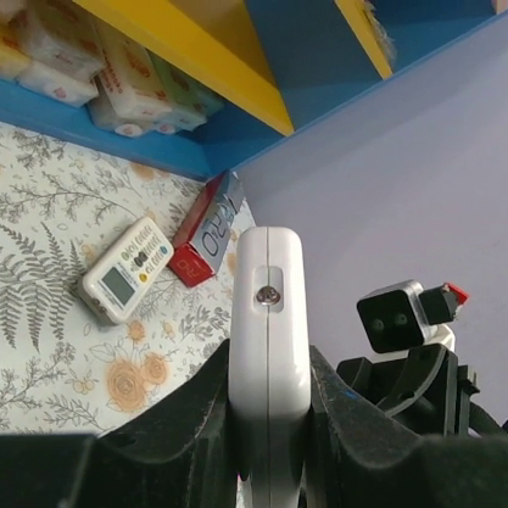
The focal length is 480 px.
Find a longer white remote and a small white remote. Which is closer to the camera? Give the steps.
Longer white remote: pixel (268, 335), depth ≈ 10.0 cm
Small white remote: pixel (117, 283), depth ≈ 40.2 cm
Compare the depths: 10.0 < 40.2
Closer: longer white remote
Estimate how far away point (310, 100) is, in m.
0.59
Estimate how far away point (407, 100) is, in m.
0.69
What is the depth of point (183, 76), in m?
0.56
